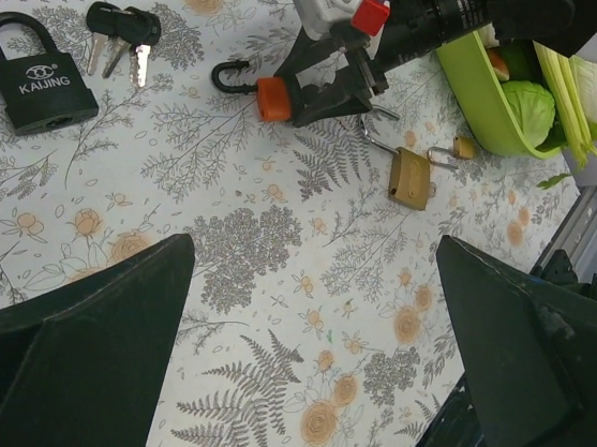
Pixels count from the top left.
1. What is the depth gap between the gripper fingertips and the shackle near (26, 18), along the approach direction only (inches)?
8.4 inches forward.
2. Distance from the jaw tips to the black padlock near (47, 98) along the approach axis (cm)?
Estimated 15.7 centimeters.
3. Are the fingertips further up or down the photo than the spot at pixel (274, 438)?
In the photo, the fingertips appear further up.
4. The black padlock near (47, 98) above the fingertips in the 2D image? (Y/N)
Y.
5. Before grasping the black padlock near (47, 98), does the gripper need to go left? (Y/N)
Y.
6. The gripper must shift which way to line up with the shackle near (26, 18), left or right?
Going by the photo, left.
